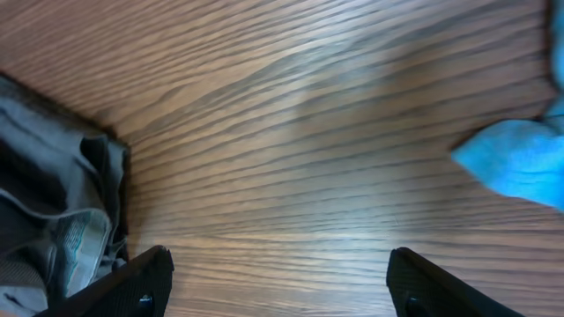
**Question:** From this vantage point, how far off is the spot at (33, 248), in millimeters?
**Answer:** About 260 millimeters

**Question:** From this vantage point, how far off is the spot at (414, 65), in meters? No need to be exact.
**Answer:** About 0.15 meters

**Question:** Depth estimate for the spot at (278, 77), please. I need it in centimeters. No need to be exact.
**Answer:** About 17 centimeters

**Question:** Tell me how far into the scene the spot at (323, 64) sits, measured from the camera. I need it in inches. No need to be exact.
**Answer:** About 6 inches

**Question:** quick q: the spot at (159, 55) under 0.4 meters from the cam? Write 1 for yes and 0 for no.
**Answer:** 1

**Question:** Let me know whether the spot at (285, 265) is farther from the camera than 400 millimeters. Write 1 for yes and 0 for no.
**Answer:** 0

